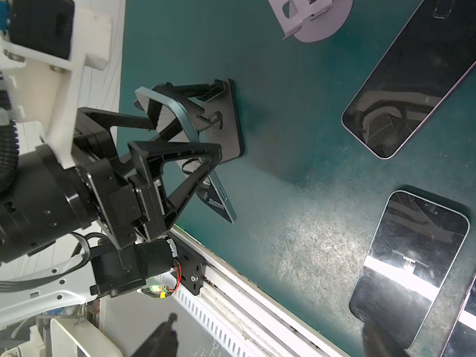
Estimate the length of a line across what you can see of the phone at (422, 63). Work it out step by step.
True size ≈ 7.1 cm
Endpoints: (394, 41), (454, 88)
Apparent size = sqrt((454 - 394)^2 + (88 - 41)^2) = 76 px
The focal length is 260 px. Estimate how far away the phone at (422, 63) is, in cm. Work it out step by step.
Depth = focal length * true size / apparent size = 260 * 7.1 / 76 = 24.3 cm
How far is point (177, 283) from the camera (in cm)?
50.4
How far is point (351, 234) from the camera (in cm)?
30.3
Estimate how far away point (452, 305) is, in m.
0.25
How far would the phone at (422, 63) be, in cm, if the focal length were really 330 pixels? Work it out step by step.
Depth = focal length * true size / apparent size = 330 * 7.1 / 76 = 30.8 cm
